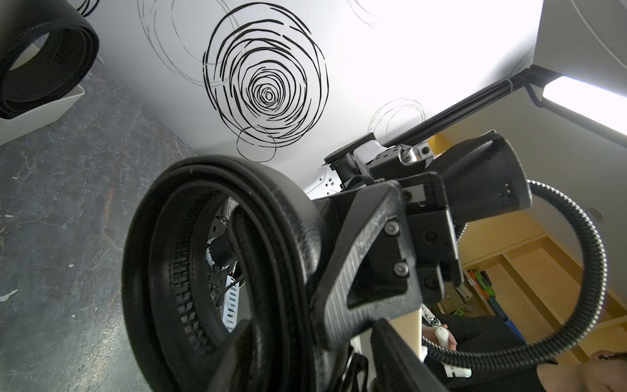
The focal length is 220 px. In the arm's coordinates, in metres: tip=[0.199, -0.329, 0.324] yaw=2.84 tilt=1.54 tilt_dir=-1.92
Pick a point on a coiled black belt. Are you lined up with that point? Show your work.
Coiled black belt: pixel (66, 70)
Going straight down, the gripper lands: below the image
Error right in the image: about -0.233 m
Error up in the image: about 0.261 m
Image right, in the arm's axes = (cos(yaw), sin(yaw)) = (cos(2.84), sin(2.84)) = (-0.955, 0.297)
Image up, in the arm's axes = (-sin(yaw), cos(yaw)) = (-0.297, -0.955)
Move = error right * image right + error up * image up = -0.233 * (-0.955, 0.297) + 0.261 * (-0.297, -0.955) = (0.145, -0.318) m
New position = tip + move = (0.199, -0.329) + (0.145, -0.318) = (0.344, -0.647) m
Length of the move = sqrt(0.145^2 + (-0.318)^2) = 0.349 m
Lined up (within 0.02 m)? 0.349 >= 0.02, so no
